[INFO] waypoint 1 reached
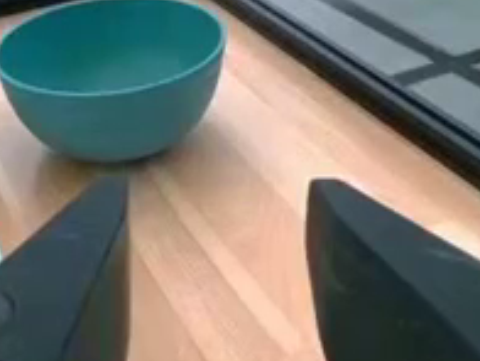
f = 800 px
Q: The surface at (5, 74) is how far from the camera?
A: That's 49.2 cm.
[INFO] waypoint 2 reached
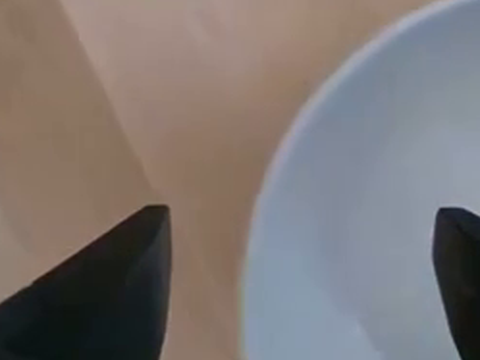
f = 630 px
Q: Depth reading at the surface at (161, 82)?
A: The camera is 20.7 cm from the surface at (161, 82).
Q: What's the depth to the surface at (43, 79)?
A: It's about 20.1 cm away.
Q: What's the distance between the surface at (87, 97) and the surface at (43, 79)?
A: That's roughly 1.5 cm.
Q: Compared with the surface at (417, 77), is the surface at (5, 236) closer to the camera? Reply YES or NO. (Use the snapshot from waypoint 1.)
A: YES
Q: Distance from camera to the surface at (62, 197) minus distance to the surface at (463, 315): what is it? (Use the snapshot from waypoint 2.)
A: It's 11.0 cm deeper.
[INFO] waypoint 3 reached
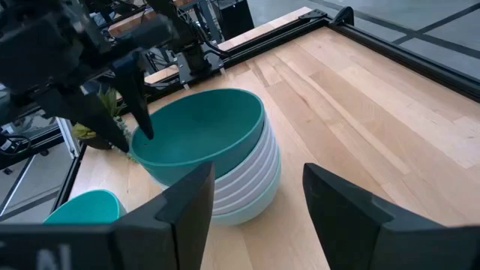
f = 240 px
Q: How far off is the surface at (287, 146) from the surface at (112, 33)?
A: Looks like 194.1 cm.
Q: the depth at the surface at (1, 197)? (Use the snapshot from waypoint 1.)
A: That's 47.8 cm.
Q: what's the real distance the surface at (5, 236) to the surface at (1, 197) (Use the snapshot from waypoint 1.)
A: Straight line: 4.1 cm.
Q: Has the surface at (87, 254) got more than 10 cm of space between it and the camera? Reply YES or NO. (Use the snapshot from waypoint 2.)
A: NO
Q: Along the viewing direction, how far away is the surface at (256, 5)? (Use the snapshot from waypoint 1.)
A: 67.9 cm from the camera.
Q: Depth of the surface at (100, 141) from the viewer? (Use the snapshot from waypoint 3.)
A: Roughly 55.0 cm from the viewpoint.
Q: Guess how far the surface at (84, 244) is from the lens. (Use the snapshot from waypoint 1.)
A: 8.4 cm.
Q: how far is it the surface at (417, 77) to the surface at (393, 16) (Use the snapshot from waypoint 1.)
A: Straight line: 48.6 cm.
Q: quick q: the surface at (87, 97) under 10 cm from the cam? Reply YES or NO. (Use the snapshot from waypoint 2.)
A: NO
